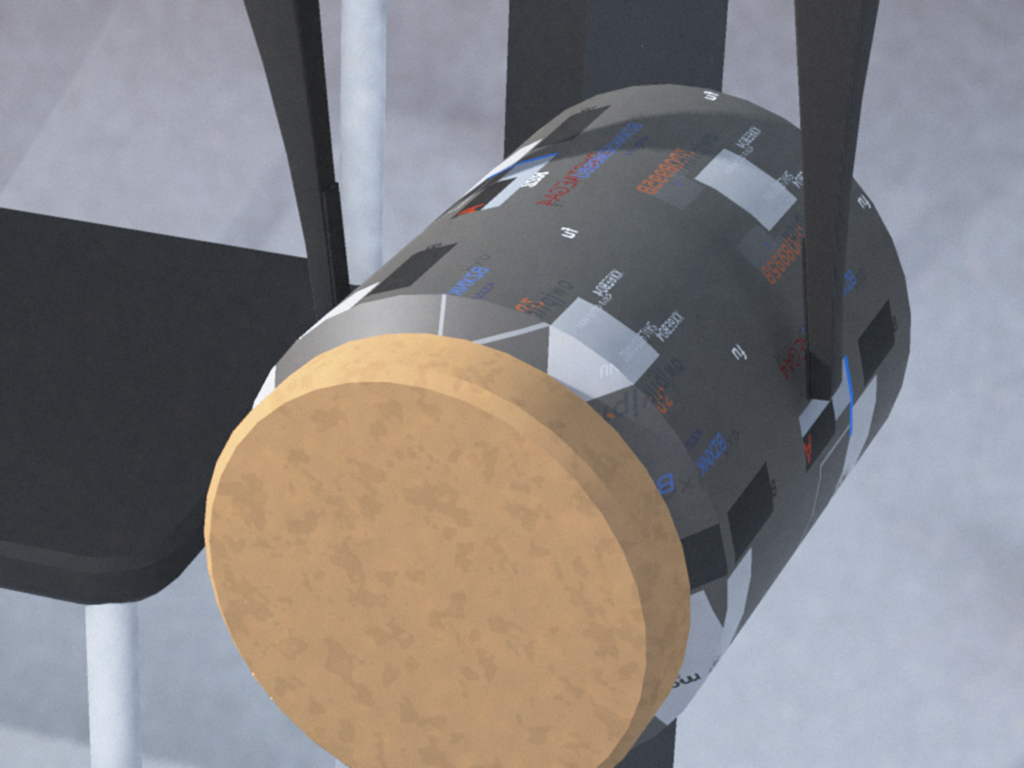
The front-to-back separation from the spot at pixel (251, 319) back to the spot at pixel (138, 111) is 1.59 m.
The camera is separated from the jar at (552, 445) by 0.41 m.
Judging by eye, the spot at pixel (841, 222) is 0.44 m from the camera.
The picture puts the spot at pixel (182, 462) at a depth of 1.59 m.
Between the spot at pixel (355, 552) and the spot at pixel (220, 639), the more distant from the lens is the spot at pixel (220, 639).
